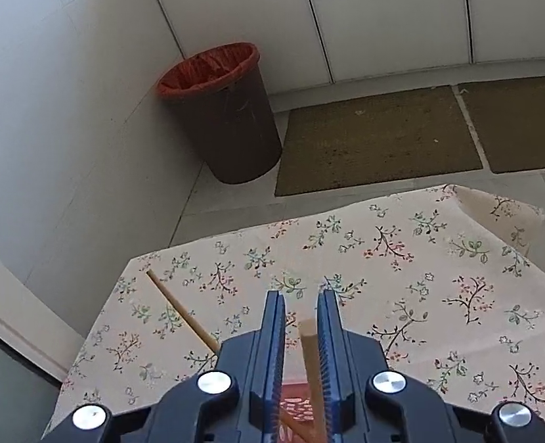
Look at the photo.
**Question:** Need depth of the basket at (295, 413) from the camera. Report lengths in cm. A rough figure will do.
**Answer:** 28 centimetres

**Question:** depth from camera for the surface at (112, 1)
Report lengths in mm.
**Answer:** 792 millimetres

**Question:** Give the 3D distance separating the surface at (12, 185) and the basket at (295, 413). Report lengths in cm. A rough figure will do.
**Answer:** 56 centimetres

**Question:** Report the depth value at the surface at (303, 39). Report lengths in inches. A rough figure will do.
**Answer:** 40 inches

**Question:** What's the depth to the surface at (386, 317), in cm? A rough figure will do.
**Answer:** 39 centimetres

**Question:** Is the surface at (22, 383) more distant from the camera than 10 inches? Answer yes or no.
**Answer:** Yes

